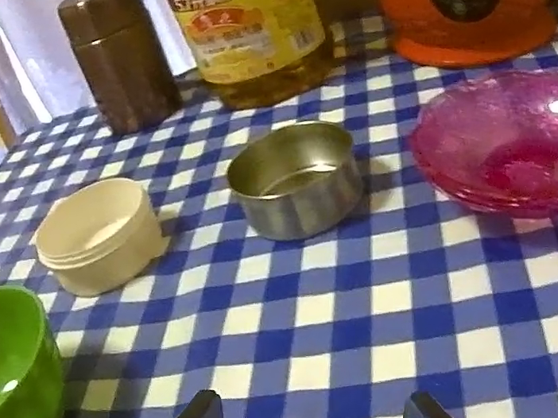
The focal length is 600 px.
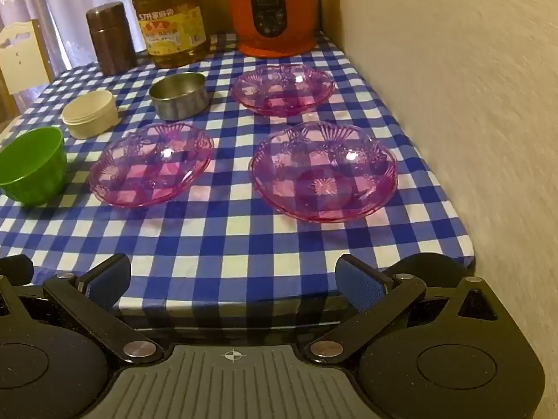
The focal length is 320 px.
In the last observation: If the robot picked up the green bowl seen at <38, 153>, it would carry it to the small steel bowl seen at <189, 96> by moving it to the right in the frame.
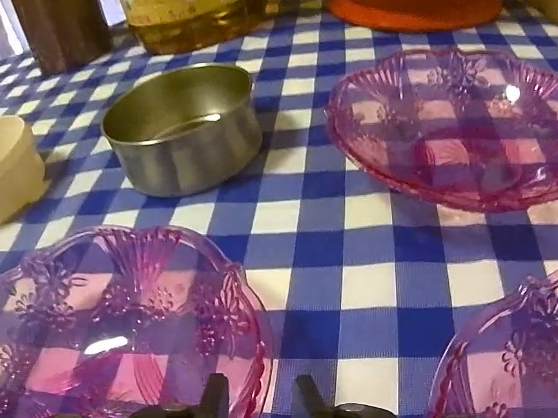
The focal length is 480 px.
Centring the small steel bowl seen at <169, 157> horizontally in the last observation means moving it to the right.
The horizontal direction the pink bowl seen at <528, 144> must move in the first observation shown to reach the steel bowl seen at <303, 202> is left.
